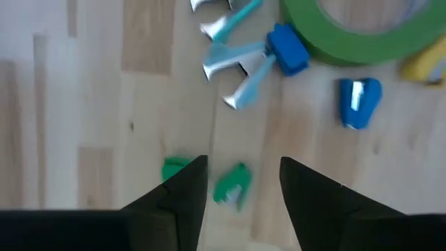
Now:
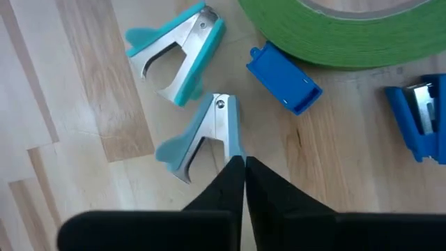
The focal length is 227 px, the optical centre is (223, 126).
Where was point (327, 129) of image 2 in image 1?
[300, 95]
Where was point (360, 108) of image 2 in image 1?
[323, 88]
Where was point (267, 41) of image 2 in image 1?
[287, 22]
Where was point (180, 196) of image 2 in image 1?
[177, 115]
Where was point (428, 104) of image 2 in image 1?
[361, 94]
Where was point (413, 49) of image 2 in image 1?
[364, 57]
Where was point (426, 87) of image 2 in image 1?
[362, 84]
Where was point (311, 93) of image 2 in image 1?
[302, 64]
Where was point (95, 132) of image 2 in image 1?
[119, 40]
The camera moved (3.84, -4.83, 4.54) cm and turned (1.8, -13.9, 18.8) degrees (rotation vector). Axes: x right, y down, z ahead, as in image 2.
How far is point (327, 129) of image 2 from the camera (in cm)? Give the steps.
Same point in image 1: (300, 95)
Lens distortion: small
With the camera's turn undone = (300, 95) rotated by (-1.8, 13.9, -18.8) degrees = (351, 64)
Shift in y = 64 - 129 = -65 px
Pixels from centre = 64 - 126 = -62 px
Depth = (focal length * move down - pixels from centre * move ahead) / shift = (227 * (-4.83) - (-62) * 4.54) / (-65) = (-1096.41 - (-281.48)) / (-65) = -814.93 / (-65) = 12.5 cm
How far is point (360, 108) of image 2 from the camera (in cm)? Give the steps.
Same point in image 1: (323, 88)
Lens distortion: small
With the camera's turn undone = (323, 88) rotated by (-1.8, 13.9, -18.8) degrees = (376, 46)
Shift in y = 46 - 108 = -62 px
Pixels from centre = 46 - 126 = -80 px
Depth = (focal length * move down - pixels from centre * move ahead) / shift = (227 * (-4.83) - (-80) * 4.54) / (-62) = (-1096.41 - (-363.2)) / (-62) = -733.21 / (-62) = 11.8 cm
